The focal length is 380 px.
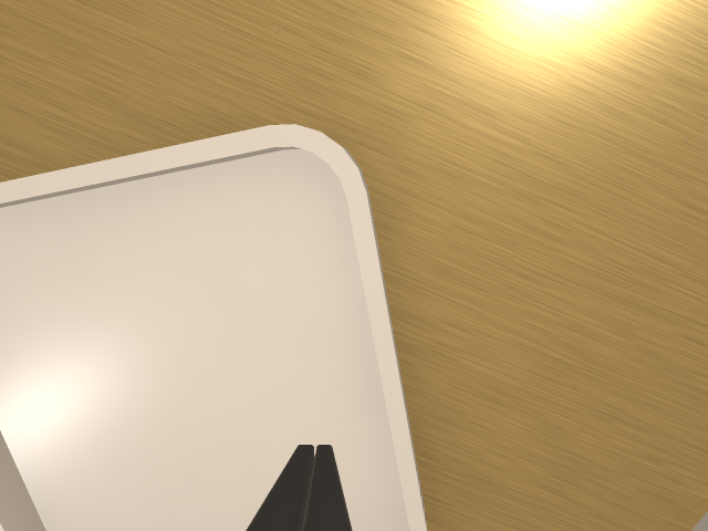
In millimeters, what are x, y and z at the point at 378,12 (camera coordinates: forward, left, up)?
(127, -8, 84)

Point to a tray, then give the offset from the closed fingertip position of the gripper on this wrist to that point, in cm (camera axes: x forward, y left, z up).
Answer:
(197,339), offset (6.5, 5.5, 1.8)

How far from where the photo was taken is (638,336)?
148mm

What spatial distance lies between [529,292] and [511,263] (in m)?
0.014

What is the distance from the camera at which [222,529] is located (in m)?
0.181

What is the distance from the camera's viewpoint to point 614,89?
12.8 cm

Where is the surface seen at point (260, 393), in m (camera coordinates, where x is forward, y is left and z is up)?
(0.162, 0.039, -0.054)

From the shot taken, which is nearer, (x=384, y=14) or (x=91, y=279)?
(x=384, y=14)

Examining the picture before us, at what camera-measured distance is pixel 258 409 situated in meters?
0.164

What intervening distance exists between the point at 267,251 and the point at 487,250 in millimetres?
83

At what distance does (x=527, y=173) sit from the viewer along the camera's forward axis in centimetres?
13.6

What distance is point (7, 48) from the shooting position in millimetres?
138

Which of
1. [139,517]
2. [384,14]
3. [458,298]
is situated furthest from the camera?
[139,517]

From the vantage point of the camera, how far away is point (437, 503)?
17.3cm

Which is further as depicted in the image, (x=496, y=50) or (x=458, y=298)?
(x=458, y=298)

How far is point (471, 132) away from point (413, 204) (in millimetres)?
32

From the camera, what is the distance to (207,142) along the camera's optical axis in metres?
0.124

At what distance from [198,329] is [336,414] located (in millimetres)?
67
